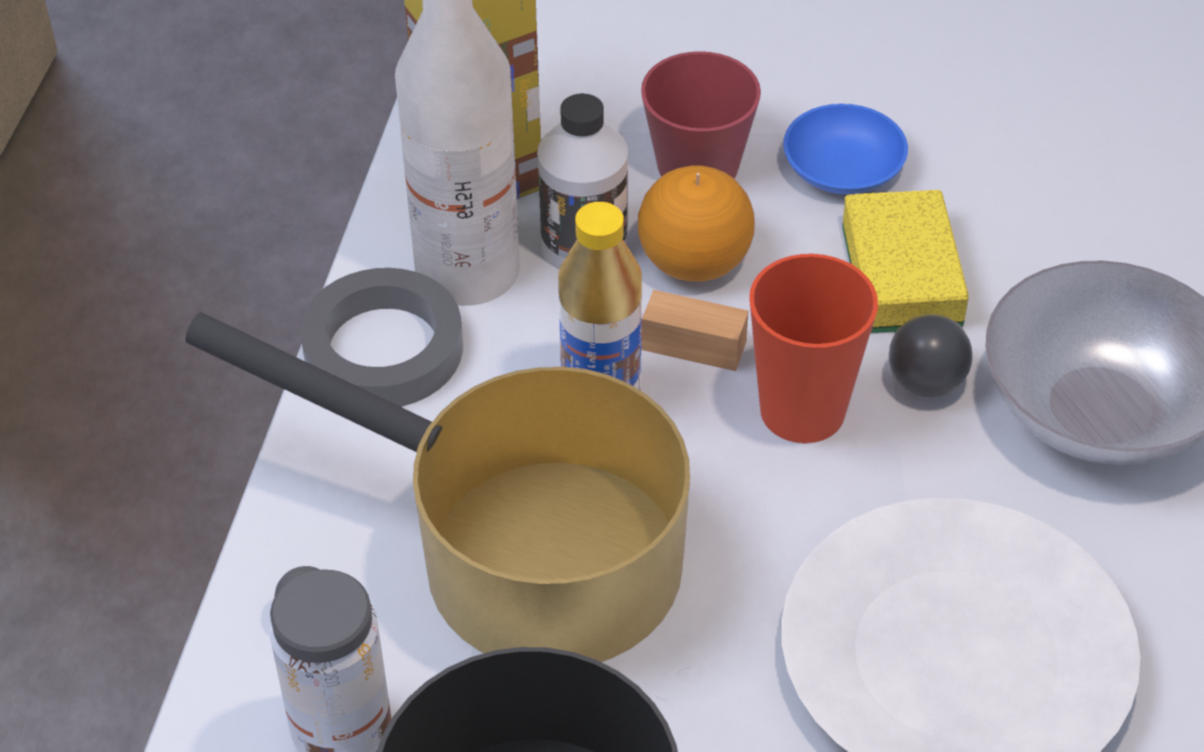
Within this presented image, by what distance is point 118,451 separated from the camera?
99.92 inches

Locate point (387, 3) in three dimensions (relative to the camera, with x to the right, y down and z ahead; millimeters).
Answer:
(-301, -523, 3069)

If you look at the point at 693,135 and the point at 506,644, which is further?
the point at 693,135

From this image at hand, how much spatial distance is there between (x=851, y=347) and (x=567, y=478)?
0.21 meters

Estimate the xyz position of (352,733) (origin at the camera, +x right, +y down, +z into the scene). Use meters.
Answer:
(-0.146, 0.210, 1.283)

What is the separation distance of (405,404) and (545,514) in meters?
0.14

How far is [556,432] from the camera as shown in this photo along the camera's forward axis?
4.716ft

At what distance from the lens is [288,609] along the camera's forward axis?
1.24 metres

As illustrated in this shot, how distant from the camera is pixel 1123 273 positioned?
1505mm

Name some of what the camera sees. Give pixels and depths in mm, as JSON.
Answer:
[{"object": "block", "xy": [694, 330], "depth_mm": 1499}, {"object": "cup", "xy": [811, 314], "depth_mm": 1469}]

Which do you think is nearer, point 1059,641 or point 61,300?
point 1059,641

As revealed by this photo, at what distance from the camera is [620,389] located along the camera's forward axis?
1389 mm

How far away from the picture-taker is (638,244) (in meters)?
1.60

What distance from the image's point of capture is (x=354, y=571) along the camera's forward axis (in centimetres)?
140.8

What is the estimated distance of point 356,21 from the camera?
119.83 inches

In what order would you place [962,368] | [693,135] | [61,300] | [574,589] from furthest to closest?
[61,300]
[693,135]
[962,368]
[574,589]

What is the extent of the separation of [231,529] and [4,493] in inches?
45.50

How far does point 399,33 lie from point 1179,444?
182.7 centimetres
